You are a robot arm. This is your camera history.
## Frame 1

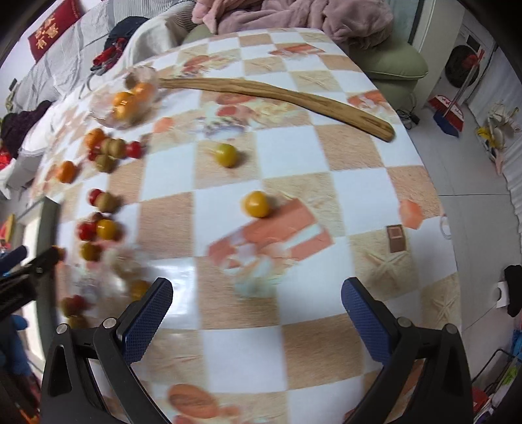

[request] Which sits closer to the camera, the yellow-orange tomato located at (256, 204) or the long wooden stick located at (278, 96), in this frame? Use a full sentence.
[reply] Of the two, the yellow-orange tomato located at (256, 204) and the long wooden stick located at (278, 96), the one nearest the camera is the yellow-orange tomato.
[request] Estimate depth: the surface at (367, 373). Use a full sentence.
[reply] From the lens, the surface at (367, 373) is about 11.2cm away.
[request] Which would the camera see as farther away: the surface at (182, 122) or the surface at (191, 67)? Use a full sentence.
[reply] Of the two, the surface at (182, 122) and the surface at (191, 67), the farther is the surface at (191, 67).
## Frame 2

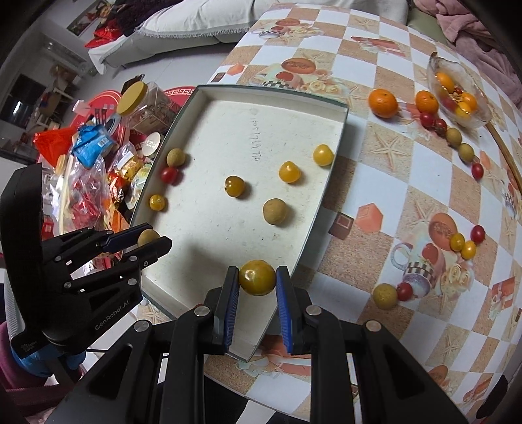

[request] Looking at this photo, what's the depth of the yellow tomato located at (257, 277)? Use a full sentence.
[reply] The range from the camera to the yellow tomato located at (257, 277) is 11.2cm.
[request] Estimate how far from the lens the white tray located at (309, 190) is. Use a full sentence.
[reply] In this image, the depth of the white tray located at (309, 190) is roughly 20.9cm.
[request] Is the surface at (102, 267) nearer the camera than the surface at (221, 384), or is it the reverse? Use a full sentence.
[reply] Of the surface at (102, 267) and the surface at (221, 384), the camera is closer to the surface at (221, 384).
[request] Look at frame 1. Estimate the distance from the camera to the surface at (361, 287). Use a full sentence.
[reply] Measured from the camera, the surface at (361, 287) is 9.1cm away.
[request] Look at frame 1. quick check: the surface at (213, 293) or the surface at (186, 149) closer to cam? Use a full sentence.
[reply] The surface at (213, 293) and the surface at (186, 149) differ in depth, and the closer of them is the surface at (213, 293).
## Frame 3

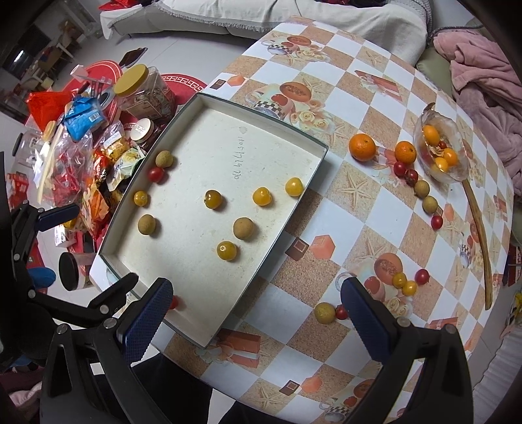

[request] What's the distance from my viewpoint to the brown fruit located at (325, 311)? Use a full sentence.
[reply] From the viewpoint of this photo, the brown fruit located at (325, 311) is 20.7cm away.
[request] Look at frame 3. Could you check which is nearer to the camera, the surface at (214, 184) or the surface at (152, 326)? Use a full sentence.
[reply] Weighing the surface at (214, 184) against the surface at (152, 326) for camera distance, the nearer is the surface at (152, 326).
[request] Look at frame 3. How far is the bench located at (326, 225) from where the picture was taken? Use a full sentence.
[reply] The bench located at (326, 225) is at a depth of 24.6cm.
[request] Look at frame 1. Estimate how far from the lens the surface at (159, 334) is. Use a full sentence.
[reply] Measured from the camera, the surface at (159, 334) is 14.0cm away.
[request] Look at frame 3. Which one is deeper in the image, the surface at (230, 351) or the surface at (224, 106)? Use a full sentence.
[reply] Of the two, the surface at (224, 106) and the surface at (230, 351), the farther is the surface at (224, 106).
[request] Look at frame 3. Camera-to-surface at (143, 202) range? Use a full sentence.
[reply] The range from the camera to the surface at (143, 202) is 25.3cm.
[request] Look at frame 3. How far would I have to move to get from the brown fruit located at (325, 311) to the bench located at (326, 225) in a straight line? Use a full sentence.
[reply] A string stretched from the brown fruit located at (325, 311) to the bench located at (326, 225) would measure 10.8cm.
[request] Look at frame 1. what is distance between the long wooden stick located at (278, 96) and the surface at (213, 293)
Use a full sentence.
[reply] The estimated distance from the surface at (213, 293) to the long wooden stick located at (278, 96) is 23.0cm.
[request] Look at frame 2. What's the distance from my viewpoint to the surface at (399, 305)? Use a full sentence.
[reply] The distance from the camera to the surface at (399, 305) is 16.3cm.
